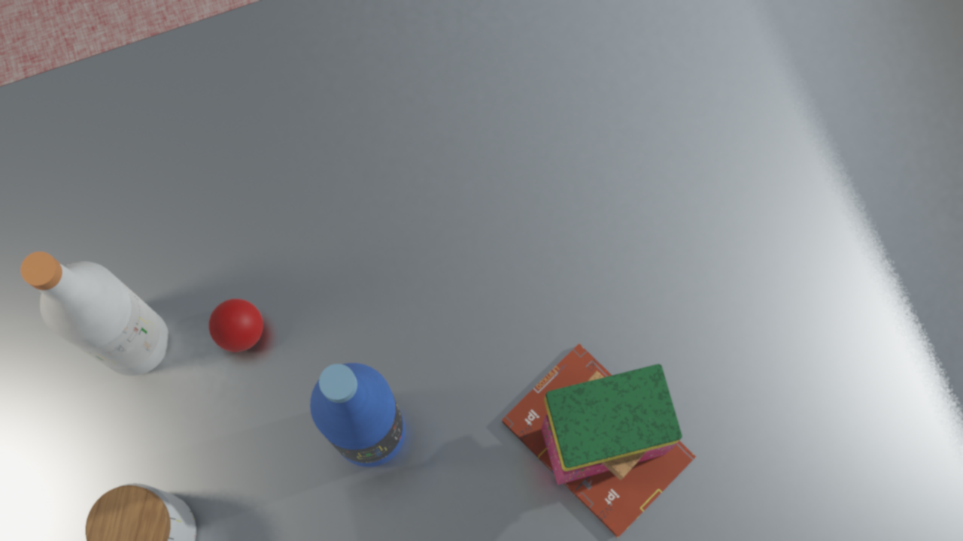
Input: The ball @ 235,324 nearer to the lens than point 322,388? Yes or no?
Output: No.
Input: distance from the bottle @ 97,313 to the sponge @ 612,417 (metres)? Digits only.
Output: 0.48
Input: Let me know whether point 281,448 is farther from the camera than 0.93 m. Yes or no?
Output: Yes.
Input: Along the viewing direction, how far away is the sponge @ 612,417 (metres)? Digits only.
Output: 1.16
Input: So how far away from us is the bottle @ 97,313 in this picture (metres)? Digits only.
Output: 1.16
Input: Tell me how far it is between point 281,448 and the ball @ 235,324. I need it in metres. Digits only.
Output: 0.14
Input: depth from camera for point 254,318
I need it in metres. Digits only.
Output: 1.32
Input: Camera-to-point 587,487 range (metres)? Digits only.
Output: 1.30
